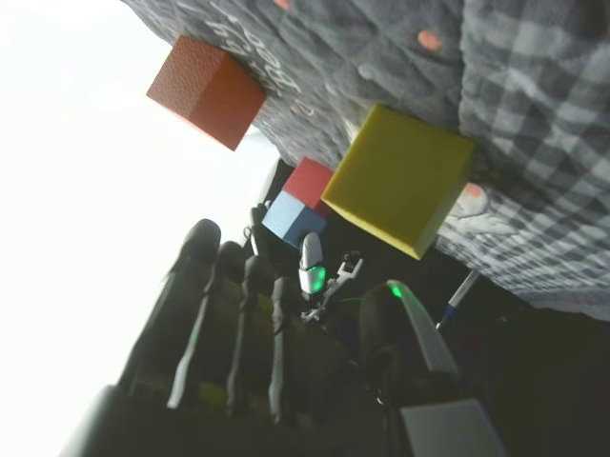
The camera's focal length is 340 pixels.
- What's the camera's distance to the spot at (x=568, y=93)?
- It's roughly 8.1 centimeters from the lens.
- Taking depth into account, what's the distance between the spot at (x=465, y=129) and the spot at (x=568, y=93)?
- 4.4 centimeters
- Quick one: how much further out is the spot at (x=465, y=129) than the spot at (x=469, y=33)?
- The spot at (x=465, y=129) is farther by 4.4 centimeters.
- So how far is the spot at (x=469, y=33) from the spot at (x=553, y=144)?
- About 4.7 centimeters apart.
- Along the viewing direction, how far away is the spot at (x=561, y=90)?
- Roughly 8.1 centimeters from the viewpoint.
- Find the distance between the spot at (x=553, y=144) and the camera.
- Depth: 10.1 centimeters.
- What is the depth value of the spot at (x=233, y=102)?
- 22.4 centimeters, roughly.
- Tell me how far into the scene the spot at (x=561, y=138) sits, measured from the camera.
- 9.7 centimeters or so.
